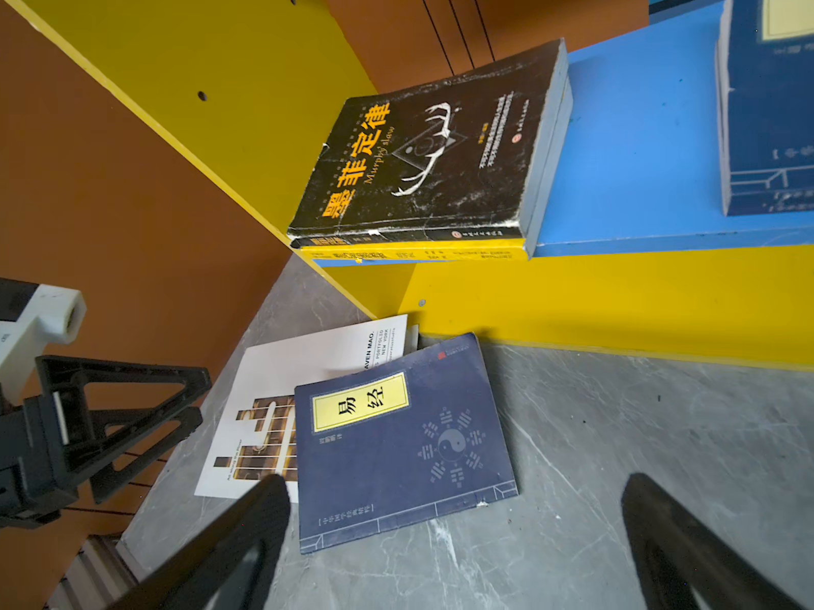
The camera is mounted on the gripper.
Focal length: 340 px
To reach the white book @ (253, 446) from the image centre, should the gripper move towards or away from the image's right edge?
Away from
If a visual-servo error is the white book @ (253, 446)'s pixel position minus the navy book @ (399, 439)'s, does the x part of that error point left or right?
Left
